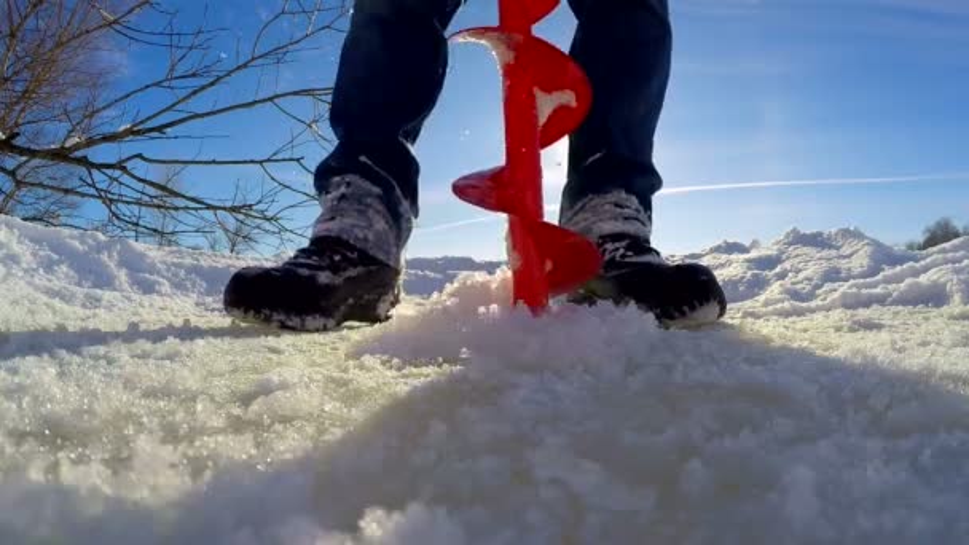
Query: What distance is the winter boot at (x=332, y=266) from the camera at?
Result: Roughly 125.6cm.
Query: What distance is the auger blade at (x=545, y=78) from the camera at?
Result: Roughly 122.0cm.
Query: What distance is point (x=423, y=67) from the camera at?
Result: Roughly 144.0cm.
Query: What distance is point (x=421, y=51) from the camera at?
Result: Roughly 143.4cm.
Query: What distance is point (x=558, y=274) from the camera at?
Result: Roughly 119.4cm.
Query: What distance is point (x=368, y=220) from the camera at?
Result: Roughly 130.9cm.
